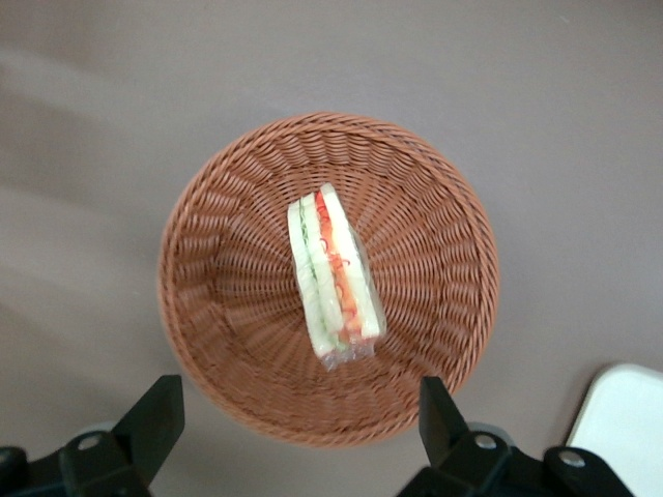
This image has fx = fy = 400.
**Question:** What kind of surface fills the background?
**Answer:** A plain, smooth grey surface

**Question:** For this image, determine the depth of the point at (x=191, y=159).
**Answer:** Approx. 0.384 metres

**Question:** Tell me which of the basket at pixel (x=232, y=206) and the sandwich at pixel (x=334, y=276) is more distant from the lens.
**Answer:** The basket

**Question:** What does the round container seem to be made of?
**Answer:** It seems to be made of woven brown wicker or a similar material.

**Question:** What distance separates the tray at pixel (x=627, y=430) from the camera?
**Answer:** Approx. 0.418 metres

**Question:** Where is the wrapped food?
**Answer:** Inside the round basket

